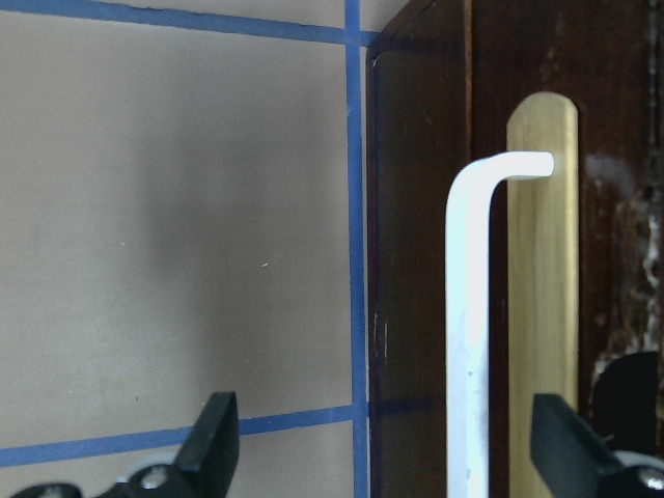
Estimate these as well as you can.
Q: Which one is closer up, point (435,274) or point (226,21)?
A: Point (435,274)
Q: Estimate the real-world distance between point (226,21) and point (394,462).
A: 11 inches
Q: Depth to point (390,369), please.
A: 11 inches
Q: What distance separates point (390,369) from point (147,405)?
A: 5 inches
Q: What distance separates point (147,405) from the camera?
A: 11 inches
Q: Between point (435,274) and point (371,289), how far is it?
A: 3 inches
